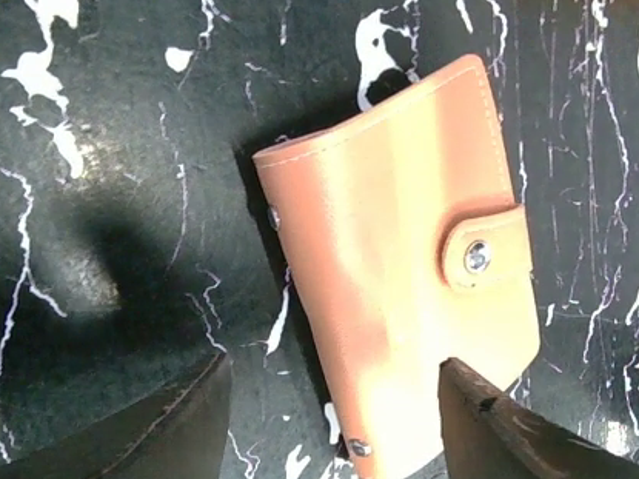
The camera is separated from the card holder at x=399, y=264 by 159 mm.
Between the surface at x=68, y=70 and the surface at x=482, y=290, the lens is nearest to the surface at x=68, y=70.
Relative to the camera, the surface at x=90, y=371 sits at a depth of 143 mm.
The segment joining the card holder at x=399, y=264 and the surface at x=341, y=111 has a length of 45 mm.
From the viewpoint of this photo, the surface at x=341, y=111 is 168 mm away.
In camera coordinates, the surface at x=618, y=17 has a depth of 222 mm.
